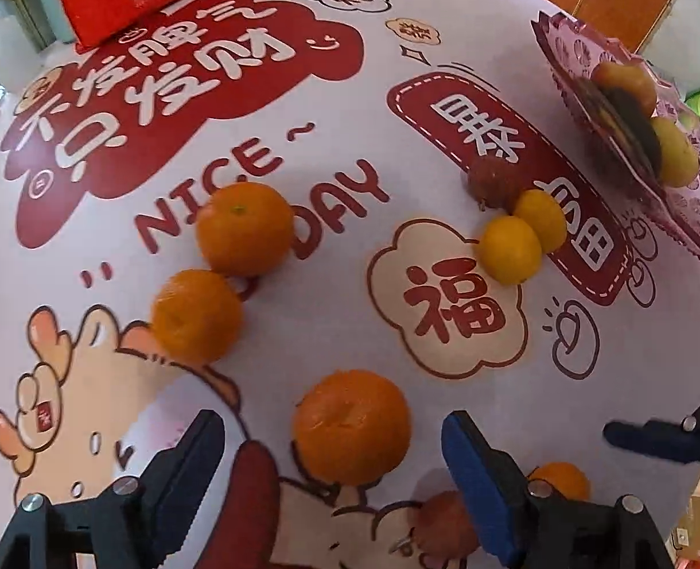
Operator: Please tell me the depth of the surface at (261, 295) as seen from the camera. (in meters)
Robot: 0.167
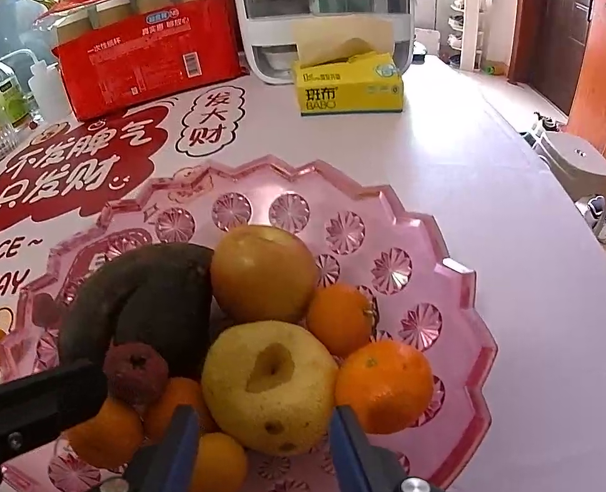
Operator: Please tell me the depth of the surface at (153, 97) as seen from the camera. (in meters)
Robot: 0.566
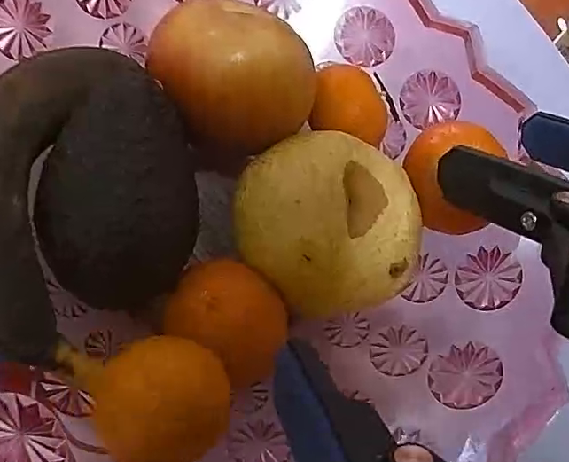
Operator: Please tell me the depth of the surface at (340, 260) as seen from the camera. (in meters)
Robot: 0.180
